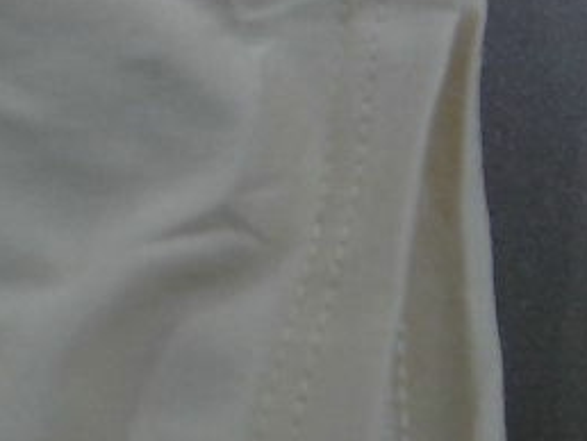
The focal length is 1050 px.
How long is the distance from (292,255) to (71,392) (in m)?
0.040

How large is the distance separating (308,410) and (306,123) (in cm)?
4.4

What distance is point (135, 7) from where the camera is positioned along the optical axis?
0.166 m

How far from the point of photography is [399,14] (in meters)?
0.166

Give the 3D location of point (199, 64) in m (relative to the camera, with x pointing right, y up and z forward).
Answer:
(-0.015, 0.025, 0.165)

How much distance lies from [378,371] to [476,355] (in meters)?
0.015

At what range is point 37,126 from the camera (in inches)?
6.59

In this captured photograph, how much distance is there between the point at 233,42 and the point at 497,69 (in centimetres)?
4.6

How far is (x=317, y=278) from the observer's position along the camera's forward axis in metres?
0.162

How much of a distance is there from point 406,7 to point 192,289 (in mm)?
55

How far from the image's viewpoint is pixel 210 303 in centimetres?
16.1

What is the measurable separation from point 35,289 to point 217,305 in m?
0.030

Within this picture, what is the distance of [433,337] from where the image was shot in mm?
161

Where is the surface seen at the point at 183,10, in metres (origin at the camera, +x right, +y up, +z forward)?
(-0.017, 0.033, 0.166)

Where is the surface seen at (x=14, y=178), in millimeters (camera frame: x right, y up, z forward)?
(-45, 7, 167)

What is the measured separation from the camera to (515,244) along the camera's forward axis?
175mm

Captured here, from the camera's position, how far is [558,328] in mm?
173

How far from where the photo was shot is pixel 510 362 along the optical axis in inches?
6.79
